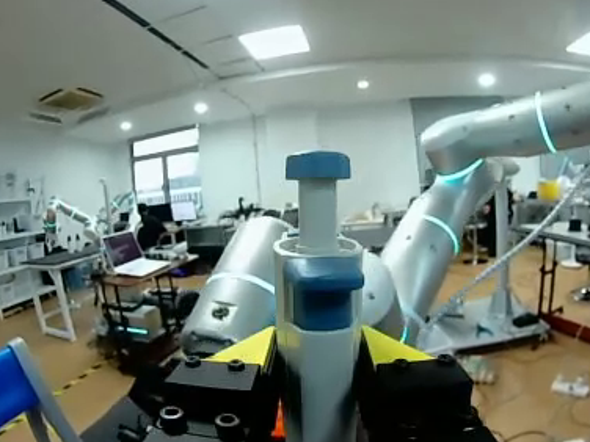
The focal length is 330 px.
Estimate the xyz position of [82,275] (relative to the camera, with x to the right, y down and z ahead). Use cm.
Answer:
(-310.6, 81.6, 410.9)

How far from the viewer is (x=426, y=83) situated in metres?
4.248

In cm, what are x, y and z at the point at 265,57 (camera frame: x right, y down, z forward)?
(-32.9, -173.7, 323.6)

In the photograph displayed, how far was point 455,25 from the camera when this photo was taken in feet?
8.417

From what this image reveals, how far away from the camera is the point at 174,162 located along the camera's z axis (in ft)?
18.700

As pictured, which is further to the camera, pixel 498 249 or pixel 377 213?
pixel 377 213

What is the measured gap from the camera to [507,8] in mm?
2065

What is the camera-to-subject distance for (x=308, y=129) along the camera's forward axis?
5.216m

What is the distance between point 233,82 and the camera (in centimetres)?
375.0

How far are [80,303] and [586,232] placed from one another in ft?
16.818

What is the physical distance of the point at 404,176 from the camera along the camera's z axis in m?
5.121

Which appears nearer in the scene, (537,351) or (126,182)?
(537,351)

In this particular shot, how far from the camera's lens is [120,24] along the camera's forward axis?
2048mm

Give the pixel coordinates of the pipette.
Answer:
(319, 441)

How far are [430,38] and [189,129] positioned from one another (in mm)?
4294

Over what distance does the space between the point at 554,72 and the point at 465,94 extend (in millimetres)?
1689

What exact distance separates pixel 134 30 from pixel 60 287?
2331 mm

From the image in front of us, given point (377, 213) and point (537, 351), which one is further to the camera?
point (377, 213)
